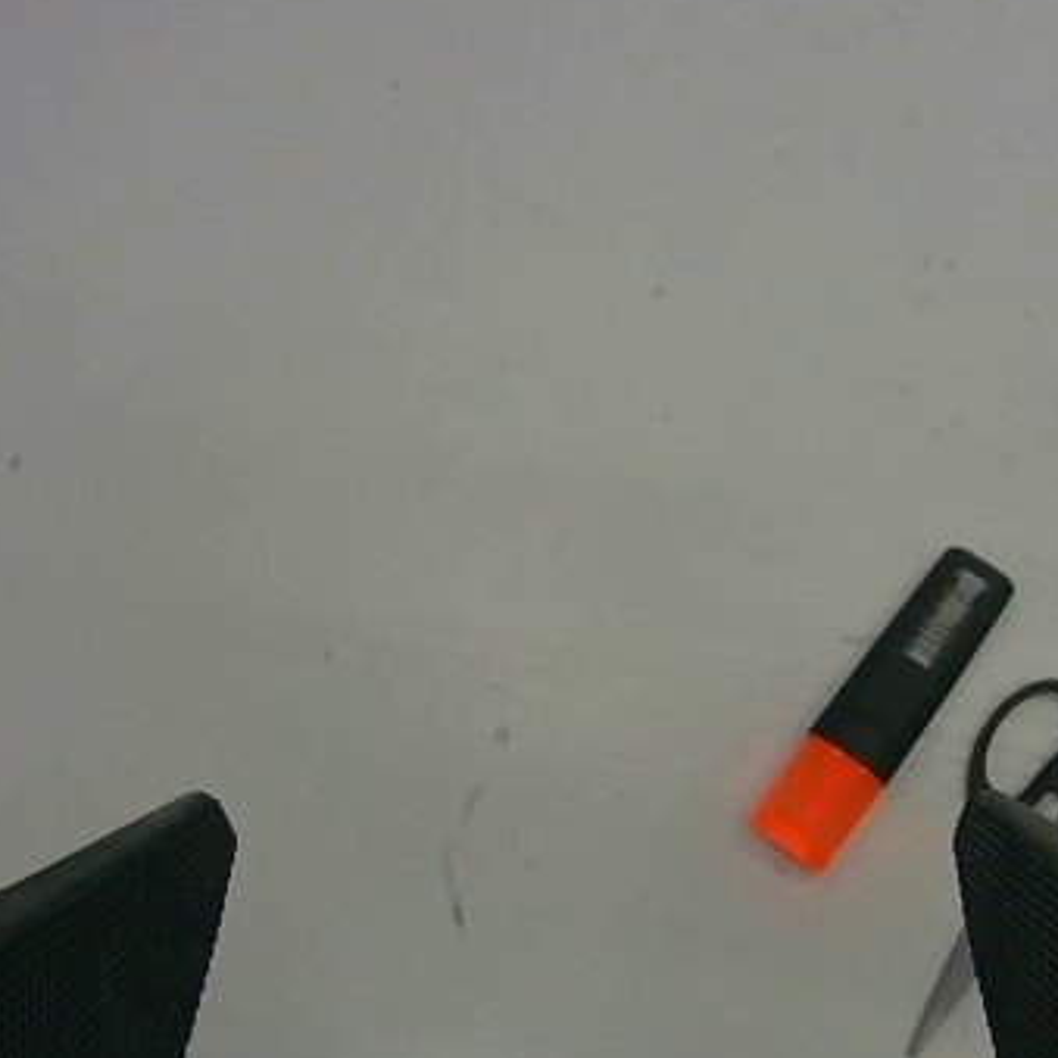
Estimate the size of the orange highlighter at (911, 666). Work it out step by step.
Physical size ≈ 10.4 cm
Edges: (780, 851), (985, 564)
Apparent size = sqrt((985 - 780)^2 + (851 - 564)^2) = 353 px
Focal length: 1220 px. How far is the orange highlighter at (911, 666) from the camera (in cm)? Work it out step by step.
Depth = focal length * physical size / apparent size = 1220 * 10.4 / 353 = 35.9 cm
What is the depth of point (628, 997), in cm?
35.3
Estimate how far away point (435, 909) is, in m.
0.362
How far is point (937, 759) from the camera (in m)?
0.359
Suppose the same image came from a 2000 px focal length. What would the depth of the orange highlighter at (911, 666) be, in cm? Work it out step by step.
Depth = focal length * physical size / apparent size = 2000 * 10.4 / 353 = 58.9 cm
